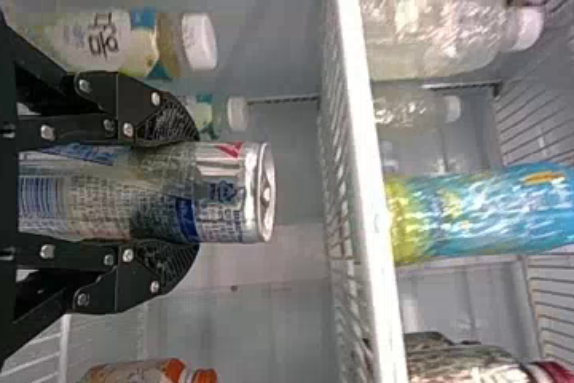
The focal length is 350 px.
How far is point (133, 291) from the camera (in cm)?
13.4
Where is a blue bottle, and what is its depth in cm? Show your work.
Position in the image: (531, 208)
Endpoints: (511, 167), (519, 253)
Size in pixels = √((519 - 511)² + (253 - 167)²) = 86 px
True size ≈ 6.1 cm
Distance from the camera = focal length × true size / size in pixels = 350 × 6.1 / 86 = 24.8 cm
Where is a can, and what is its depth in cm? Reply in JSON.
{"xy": [187, 192], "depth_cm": 15.6}
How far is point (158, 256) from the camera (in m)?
0.15
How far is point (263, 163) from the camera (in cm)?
17.0
